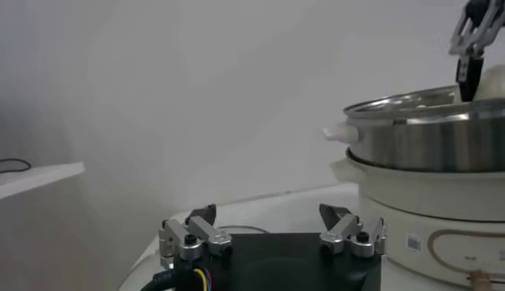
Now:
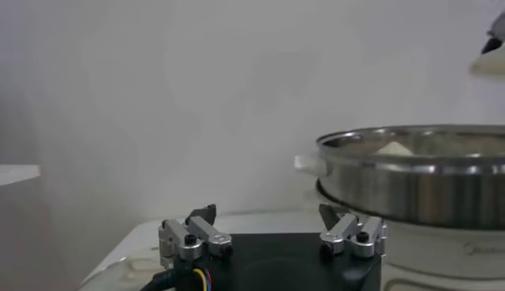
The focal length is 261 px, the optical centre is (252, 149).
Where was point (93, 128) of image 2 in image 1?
[122, 128]
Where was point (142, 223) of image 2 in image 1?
[177, 214]
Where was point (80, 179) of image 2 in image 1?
[115, 177]
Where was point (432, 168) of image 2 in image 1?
[467, 115]
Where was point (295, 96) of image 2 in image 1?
[313, 75]
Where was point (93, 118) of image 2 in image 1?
[121, 118]
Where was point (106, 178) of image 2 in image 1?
[139, 174]
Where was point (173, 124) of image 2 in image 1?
[196, 116]
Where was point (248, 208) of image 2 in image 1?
[276, 191]
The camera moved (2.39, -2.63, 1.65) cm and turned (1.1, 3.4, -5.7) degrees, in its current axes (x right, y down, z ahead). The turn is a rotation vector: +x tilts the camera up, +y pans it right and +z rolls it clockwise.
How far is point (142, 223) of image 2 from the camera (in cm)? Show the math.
Match in image 1: (177, 214)
Lens distortion: small
Corrected for the turn = (177, 214) rotated by (-1.1, -3.4, 5.7) degrees = (153, 212)
Disparity in x = 153 − 142 = 11 px
Pixels from centre = 153 − 252 = -99 px
Depth = (focal length × move right − pixels from centre × move ahead) ÷ disparity = (261 × 2.39 − (-99) × 1.65) ÷ 11 = (623.79 − (-163.35)) ÷ 11 = 787.14 ÷ 11 = 71.6 cm
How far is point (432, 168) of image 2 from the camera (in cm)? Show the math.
Match in image 1: (467, 115)
Lens distortion: small
Corrected for the turn = (467, 115) rotated by (-1.1, -3.4, 5.7) degrees = (444, 141)
Disparity in y = 141 − 168 = -27 px
Pixels from centre = 141 − 149 = -8 px
Depth = (focal length × move down − pixels from centre × move ahead) ÷ disparity = (261 × (-2.63) − (-8) × 1.65) ÷ (-27) = (-686.43 − (-13.2)) ÷ (-27) = -673.23 ÷ (-27) = 24.9 cm
